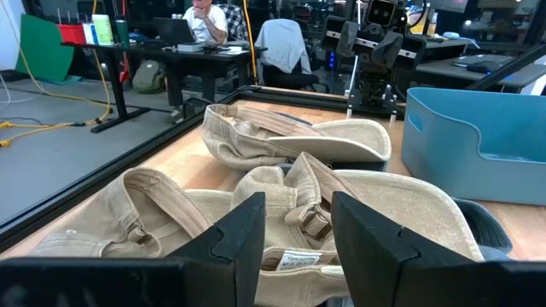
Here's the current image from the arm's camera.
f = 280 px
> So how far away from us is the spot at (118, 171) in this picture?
41.6 centimetres
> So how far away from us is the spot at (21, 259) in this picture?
3.4 centimetres
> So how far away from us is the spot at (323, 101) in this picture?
78.5 centimetres
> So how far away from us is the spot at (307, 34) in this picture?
363.4 centimetres
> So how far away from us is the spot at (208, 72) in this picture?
267.3 centimetres
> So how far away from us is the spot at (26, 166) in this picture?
215.1 centimetres
